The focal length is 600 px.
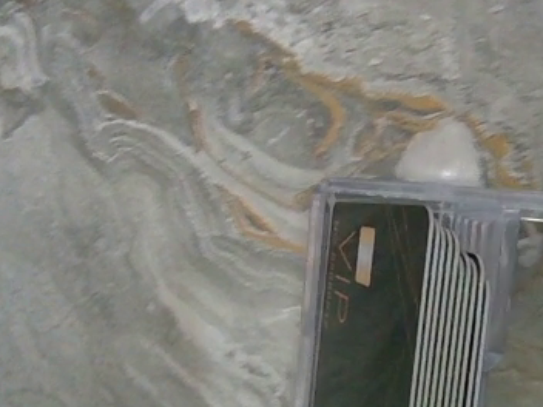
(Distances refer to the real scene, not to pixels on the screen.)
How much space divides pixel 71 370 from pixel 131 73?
0.088 meters

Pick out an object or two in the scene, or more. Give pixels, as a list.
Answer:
- dark credit cards (367, 383)

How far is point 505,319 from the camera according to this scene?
0.129 m

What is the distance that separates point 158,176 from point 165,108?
1.9 cm

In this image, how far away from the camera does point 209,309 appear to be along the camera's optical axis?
163mm

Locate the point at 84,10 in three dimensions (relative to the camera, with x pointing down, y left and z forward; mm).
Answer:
(-55, 53, 186)

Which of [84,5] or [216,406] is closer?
[216,406]

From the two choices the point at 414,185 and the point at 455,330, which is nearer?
the point at 455,330

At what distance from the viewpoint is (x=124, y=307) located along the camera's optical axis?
175 millimetres

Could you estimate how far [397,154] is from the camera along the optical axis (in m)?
0.143

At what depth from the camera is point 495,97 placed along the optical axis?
0.133 m

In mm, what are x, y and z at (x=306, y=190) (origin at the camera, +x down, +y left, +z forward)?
(-3, -9, 153)

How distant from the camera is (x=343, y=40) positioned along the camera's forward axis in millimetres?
150

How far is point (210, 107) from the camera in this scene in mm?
166

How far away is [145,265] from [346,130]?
0.224ft

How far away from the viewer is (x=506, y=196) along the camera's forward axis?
131 millimetres

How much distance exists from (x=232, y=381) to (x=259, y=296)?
0.079 ft

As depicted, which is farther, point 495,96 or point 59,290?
point 59,290
